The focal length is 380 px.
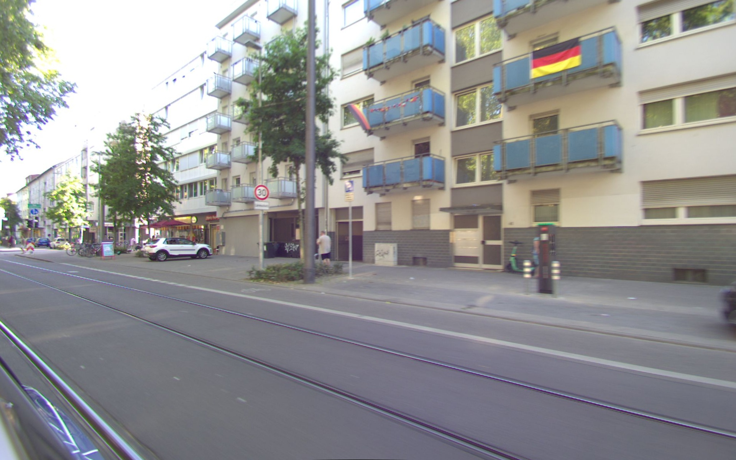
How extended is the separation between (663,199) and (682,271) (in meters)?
2.16

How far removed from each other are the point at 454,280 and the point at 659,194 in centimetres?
668

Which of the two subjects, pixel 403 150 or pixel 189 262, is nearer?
pixel 403 150

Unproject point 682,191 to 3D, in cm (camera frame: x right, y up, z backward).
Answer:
(953, 106, -1136)

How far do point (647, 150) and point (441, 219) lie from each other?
752cm

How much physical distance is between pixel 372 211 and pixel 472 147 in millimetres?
5887

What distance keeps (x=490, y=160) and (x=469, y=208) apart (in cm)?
249

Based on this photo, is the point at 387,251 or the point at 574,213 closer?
the point at 574,213

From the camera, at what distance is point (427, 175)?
15.6 metres

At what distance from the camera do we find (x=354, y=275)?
14.9 m

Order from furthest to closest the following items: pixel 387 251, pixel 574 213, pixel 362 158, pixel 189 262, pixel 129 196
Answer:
pixel 129 196 → pixel 189 262 → pixel 362 158 → pixel 387 251 → pixel 574 213

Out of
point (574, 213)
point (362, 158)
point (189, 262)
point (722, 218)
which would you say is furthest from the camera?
point (189, 262)

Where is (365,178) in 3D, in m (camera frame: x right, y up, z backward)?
(0.17, 2.29, -17.99)

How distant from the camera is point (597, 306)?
8273mm

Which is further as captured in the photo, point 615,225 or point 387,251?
point 387,251

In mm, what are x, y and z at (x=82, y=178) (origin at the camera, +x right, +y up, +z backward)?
(-44122, 7648, -60257)

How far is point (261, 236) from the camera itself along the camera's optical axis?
1035 inches

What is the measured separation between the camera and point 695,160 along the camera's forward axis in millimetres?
11115

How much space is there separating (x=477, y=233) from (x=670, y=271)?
20.9 feet

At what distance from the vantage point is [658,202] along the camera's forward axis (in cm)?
1174

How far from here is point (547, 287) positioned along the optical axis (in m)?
9.82

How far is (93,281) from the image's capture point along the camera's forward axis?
44.8ft

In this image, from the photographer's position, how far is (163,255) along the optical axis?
2407 centimetres
